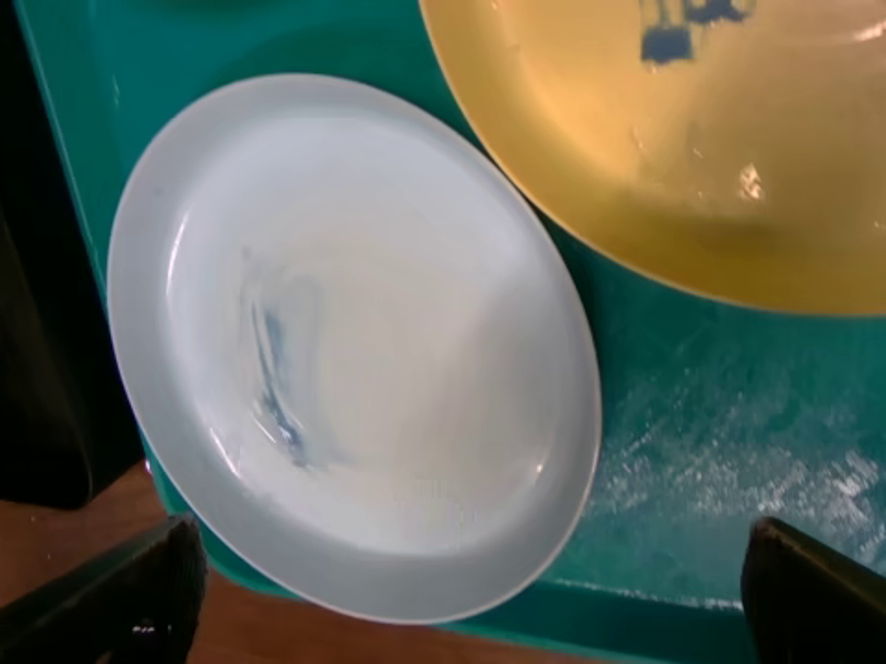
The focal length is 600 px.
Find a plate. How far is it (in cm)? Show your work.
Location: (355, 351)
Edge pixels: (191, 105), (515, 591)
Apparent size = sqrt((515 - 191)**2 + (591 - 105)**2) = 584 px
Physical size ~ 18.4 cm
Depth = focal length * physical size / apparent size = 600 * 18.4 / 584 = 18.9 cm
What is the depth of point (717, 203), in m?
0.15
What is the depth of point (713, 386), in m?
0.17
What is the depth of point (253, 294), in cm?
21.8
